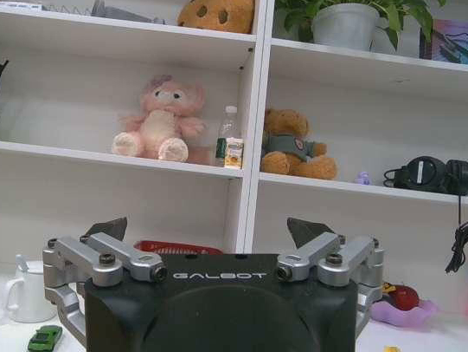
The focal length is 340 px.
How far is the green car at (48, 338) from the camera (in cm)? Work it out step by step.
Physical size ≈ 4.6 cm
Edge pixels: (30, 338), (60, 338)
Apparent size = 60 - 30 = 30 px
Distance from the camera = focal length * physical size / apparent size = 340 * 4.6 / 30 = 52.1 cm
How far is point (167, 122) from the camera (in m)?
0.945
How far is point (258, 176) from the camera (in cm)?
82.3
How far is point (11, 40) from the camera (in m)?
1.029
